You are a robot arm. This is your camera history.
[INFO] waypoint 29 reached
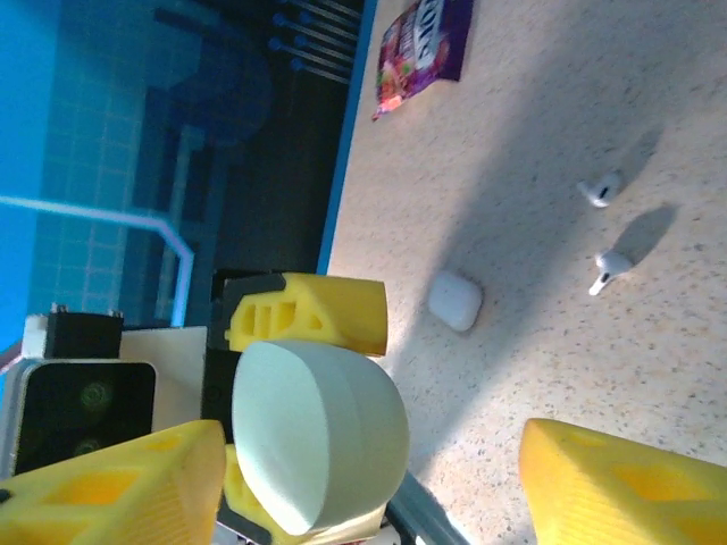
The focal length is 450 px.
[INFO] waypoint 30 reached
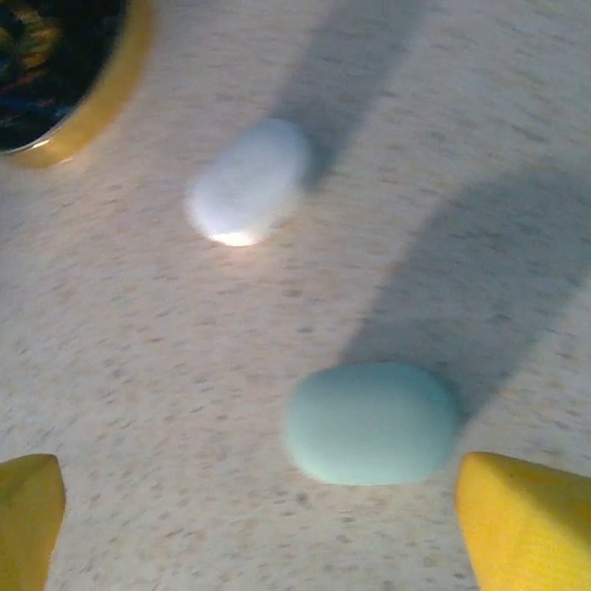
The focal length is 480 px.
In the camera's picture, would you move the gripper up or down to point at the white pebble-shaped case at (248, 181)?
up

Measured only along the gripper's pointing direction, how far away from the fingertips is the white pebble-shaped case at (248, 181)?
approx. 135 millimeters

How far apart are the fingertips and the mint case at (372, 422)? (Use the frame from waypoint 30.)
approx. 77 millimeters

